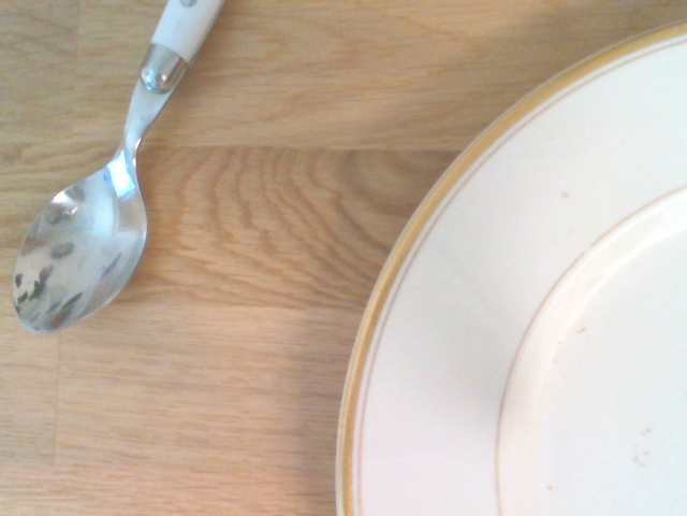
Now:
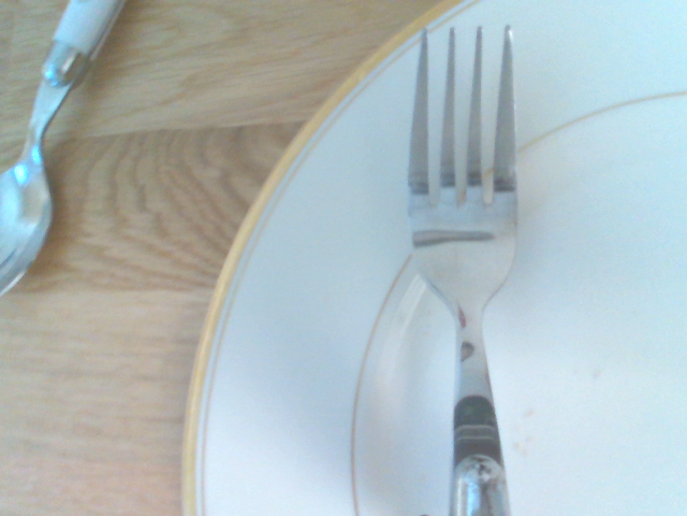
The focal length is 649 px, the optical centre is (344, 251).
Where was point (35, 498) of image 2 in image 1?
[137, 511]
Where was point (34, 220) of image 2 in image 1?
[134, 232]
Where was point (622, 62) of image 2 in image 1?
out of view
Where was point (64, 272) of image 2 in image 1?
[160, 284]
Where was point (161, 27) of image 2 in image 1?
[263, 38]
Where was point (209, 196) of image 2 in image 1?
[319, 216]
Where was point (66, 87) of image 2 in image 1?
[166, 94]
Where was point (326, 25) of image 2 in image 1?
[438, 58]
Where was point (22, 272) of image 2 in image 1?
[121, 285]
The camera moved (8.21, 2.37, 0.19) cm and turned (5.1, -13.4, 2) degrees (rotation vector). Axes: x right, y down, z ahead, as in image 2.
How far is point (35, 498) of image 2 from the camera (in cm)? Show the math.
Same point in image 1: (137, 511)
Lens distortion: small
Without the rotation = (137, 511) rotated by (-5.1, 13.4, -2) degrees = (300, 572)
Parallax in x = 300 − 35 = 265 px
Pixels from centre = 300 − 344 = -44 px
Depth = (focal length × move right − pixels from centre × move ahead) / parallax = (649 × 8.21 − (-44) × 0.19) / 265 = (5328.29 − (-8.36)) / 265 = 5336.65 / 265 = 20.1 cm
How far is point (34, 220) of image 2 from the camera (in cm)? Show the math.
Same point in image 1: (134, 232)
Lens distortion: small
Without the rotation = (134, 232) rotated by (-5.1, 13.4, -2) degrees = (293, 294)
Parallax in x = 293 − 34 = 259 px
Pixels from centre = 293 − 344 = -51 px
Depth = (focal length × move right − pixels from centre × move ahead) / parallax = (649 × 8.21 − (-51) × 0.19) / 259 = (5328.29 − (-9.69)) / 259 = 5337.98 / 259 = 20.6 cm
